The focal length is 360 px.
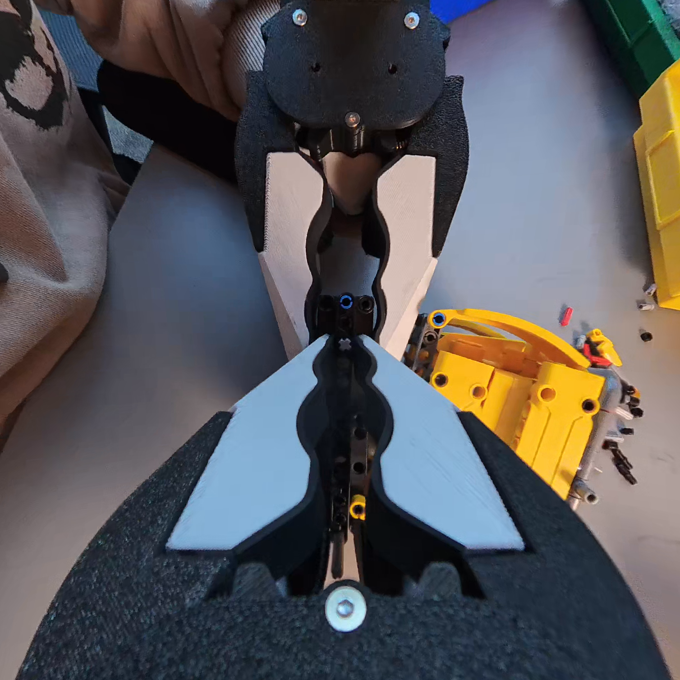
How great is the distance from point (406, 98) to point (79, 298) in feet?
0.689

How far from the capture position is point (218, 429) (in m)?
0.087

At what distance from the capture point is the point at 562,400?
0.133m

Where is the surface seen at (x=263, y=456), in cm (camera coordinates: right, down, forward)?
(-1.7, 2.7, 7.9)

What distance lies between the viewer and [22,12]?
0.235 meters

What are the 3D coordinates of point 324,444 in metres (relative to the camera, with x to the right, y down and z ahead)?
(-0.006, 0.043, 0.143)

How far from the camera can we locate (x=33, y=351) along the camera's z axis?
0.215 m

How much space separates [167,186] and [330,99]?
0.572 ft

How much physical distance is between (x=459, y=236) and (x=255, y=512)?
0.285 metres

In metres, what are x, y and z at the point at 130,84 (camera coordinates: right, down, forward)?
(-0.154, -0.184, 0.293)

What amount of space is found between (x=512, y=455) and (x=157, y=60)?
0.344 meters

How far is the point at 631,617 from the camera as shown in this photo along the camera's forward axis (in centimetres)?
4.9

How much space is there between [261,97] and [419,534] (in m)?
0.172

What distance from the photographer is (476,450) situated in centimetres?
8.0

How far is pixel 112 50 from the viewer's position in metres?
0.289

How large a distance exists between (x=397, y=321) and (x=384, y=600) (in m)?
0.115

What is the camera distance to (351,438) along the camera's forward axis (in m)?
0.141

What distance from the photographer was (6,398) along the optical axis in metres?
0.211
